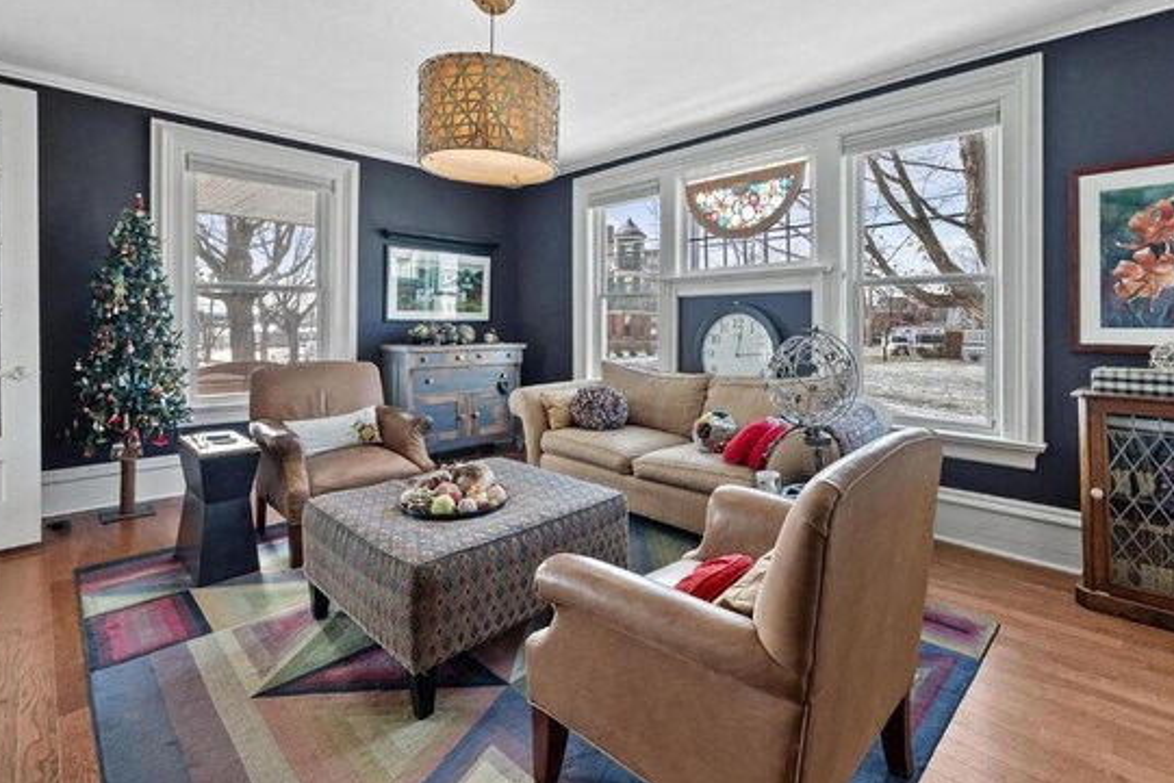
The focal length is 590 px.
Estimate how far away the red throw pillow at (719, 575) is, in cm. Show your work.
Edges: (674, 586), (755, 560)
True span ≈ 20.9 cm
Span in the image = sqrt((755 - 674)^2 + (586 - 560)^2) = 85 px
Distance = focal length * true span / span in the image = 590 * 20.9 / 85 = 145.1 cm
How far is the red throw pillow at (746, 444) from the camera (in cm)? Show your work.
Edges: (762, 418), (732, 464)
True span ≈ 27.6 cm
Span in the image = sqrt((762 - 732)^2 + (464 - 418)^2) = 55 px
Distance = focal length * true span / span in the image = 590 * 27.6 / 55 = 296.1 cm
